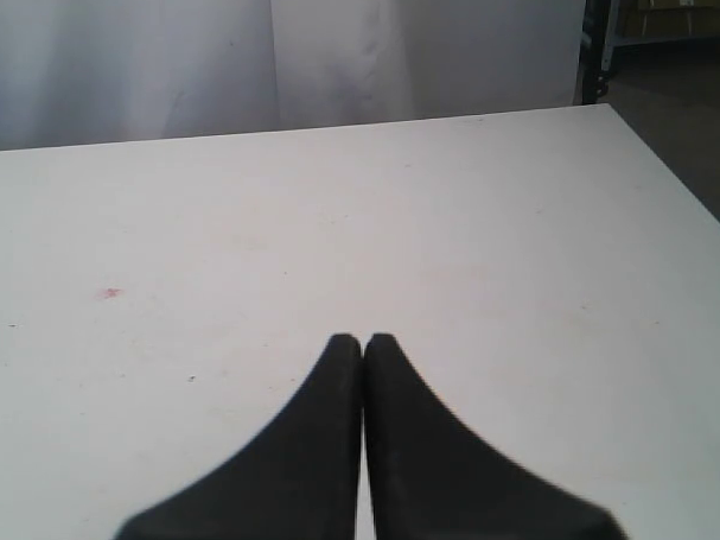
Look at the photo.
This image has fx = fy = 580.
The depth at the point at (214, 336) is 40.2 cm.
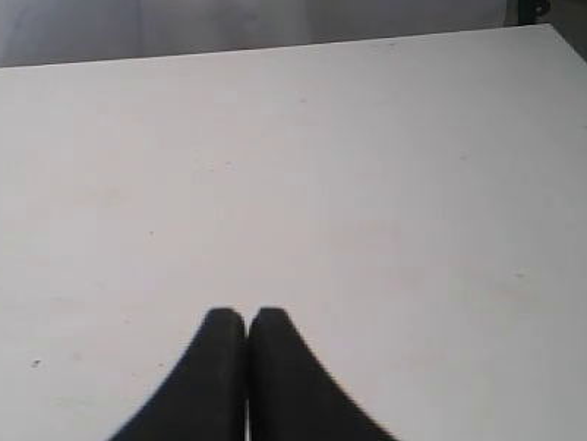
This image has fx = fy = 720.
The depth at the point at (87, 41) is 77.4 cm.
